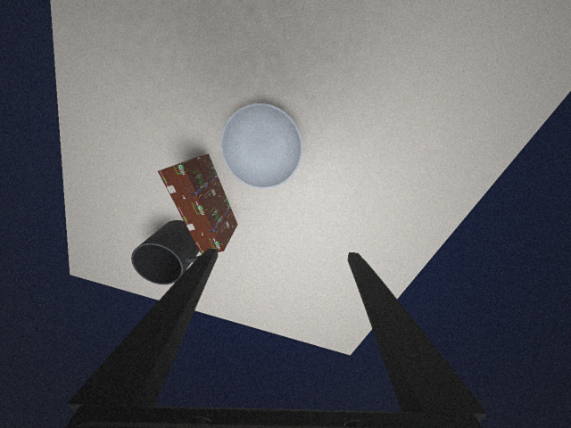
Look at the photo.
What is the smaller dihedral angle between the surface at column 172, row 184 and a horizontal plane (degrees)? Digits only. 0
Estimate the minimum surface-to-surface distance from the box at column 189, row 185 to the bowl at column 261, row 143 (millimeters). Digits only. 30
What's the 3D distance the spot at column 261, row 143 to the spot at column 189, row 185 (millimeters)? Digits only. 133
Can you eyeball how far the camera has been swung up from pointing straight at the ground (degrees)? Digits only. 24
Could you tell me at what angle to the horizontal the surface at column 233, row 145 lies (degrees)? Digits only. 39
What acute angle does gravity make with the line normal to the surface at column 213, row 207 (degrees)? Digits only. 90
